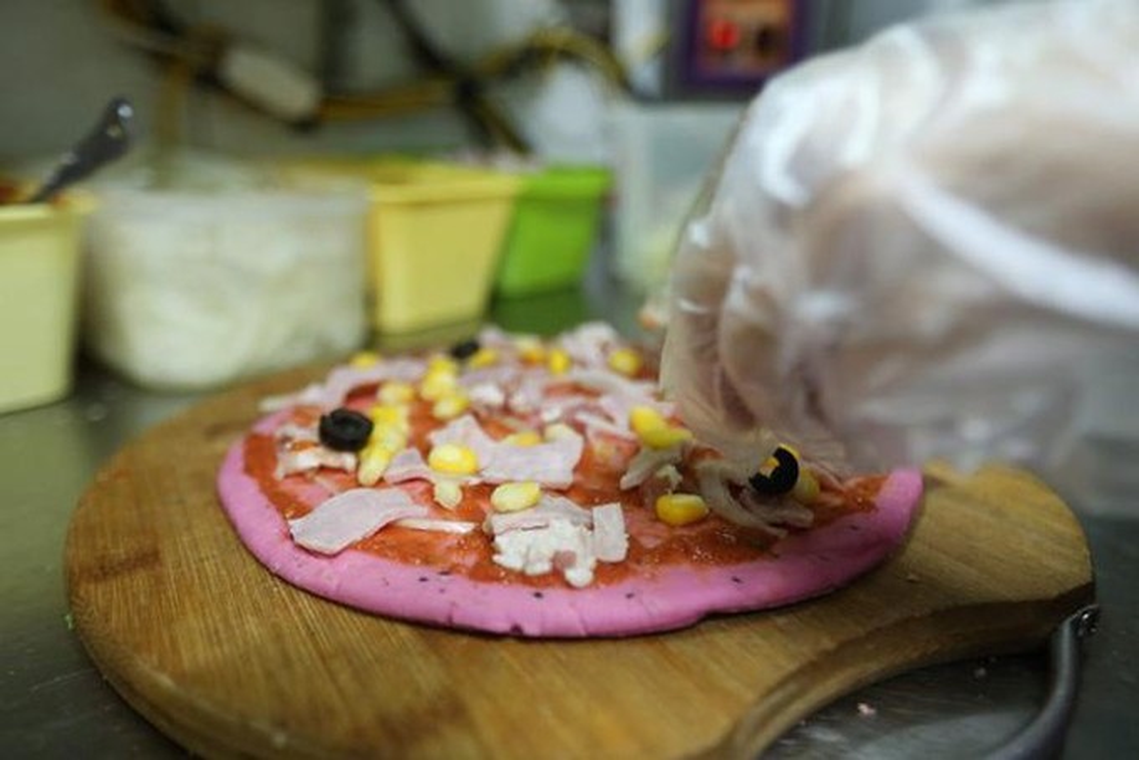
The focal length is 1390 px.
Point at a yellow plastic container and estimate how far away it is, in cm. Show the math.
Position in the image: (429, 238)
Opposite edges: (419, 161), (439, 327)
Apparent span = √((439 - 419)² + (327 - 161)²) = 167 px
Actual span ≈ 9.3 cm
Distance from the camera = focal length · actual span / apparent span = 1390 · 9.3 / 167 = 77.4 cm
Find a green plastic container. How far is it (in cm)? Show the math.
Position in the image: (551, 230)
Opposite edges: (515, 295), (587, 168)
Apparent span = √((587 - 515)² + (295 - 168)²) = 146 px
Actual span ≈ 9.1 cm
Distance from the camera = focal length · actual span / apparent span = 1390 · 9.1 / 146 = 86.6 cm
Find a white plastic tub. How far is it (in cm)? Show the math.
Position in the image: (225, 280)
Opposite edges: (87, 297), (362, 263)
Apparent span = √((362 - 87)² + (297 - 263)²) = 277 px
Actual span ≈ 13.0 cm
Distance from the camera = focal length · actual span / apparent span = 1390 · 13.0 / 277 = 65.2 cm
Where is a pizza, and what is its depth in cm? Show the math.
Position in the image: (540, 494)
Opposite edges: (223, 464), (907, 529)
Apparent span = √((907 - 223)² + (529 - 464)²) = 687 px
Actual span ≈ 24.3 cm
Distance from the camera = focal length · actual span / apparent span = 1390 · 24.3 / 687 = 49.2 cm
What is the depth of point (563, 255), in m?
0.894
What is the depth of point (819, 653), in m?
0.427
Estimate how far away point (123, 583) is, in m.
0.459
